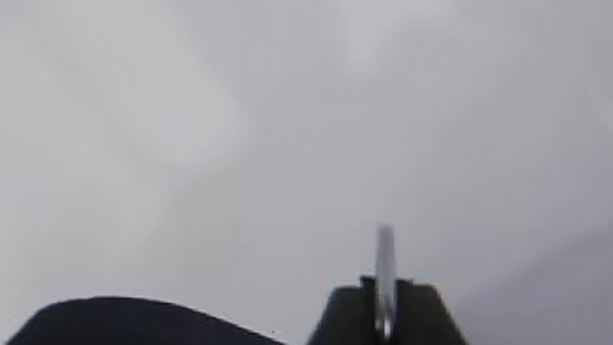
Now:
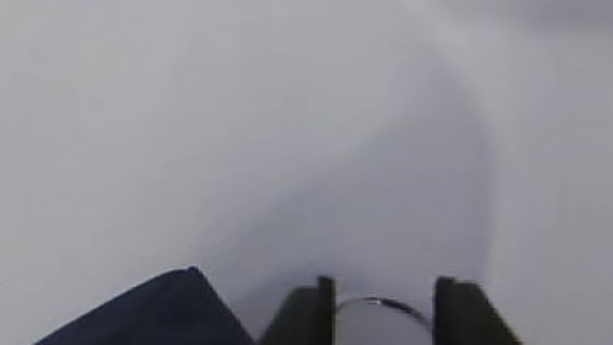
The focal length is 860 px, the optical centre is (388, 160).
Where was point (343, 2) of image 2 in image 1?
[583, 129]
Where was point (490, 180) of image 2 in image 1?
out of view
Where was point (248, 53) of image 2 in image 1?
[492, 166]
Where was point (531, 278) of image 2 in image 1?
out of view
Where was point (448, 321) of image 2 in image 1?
on the gripper
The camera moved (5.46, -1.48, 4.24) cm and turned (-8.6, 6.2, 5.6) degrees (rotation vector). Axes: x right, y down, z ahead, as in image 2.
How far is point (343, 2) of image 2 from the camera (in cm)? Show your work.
Same point in image 1: (583, 129)
Lens distortion: small
Without the rotation = (583, 129) rotated by (8.6, -6.2, -5.6) degrees = (480, -15)
Disparity in x = 480 − 343 = 137 px
Pixels from centre = 480 − 388 = 92 px
Depth = (focal length × move right − pixels from centre × move ahead) / disparity = (860 × 5.46 − 92 × 4.24) / 137 = (4695.6 − 390.08) / 137 = 4305.52 / 137 = 31.4 cm
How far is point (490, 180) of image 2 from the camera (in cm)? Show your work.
Same point in image 1: out of view, so can't triangulate
Depth by eye ≈ 28.5 cm
